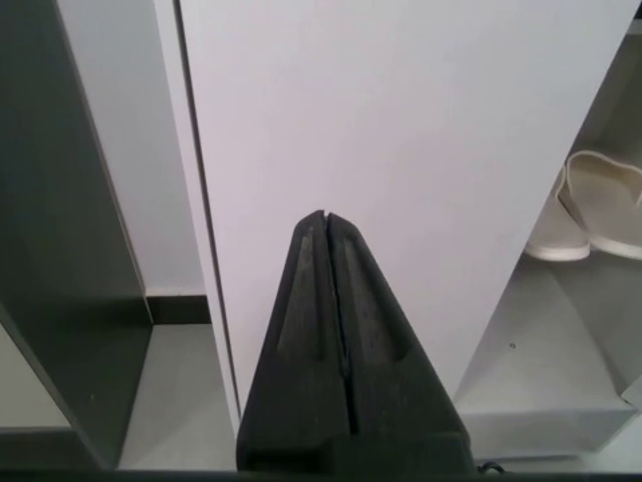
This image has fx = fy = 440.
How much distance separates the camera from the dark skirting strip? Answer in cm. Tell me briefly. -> Somewhere near 75.3 cm.
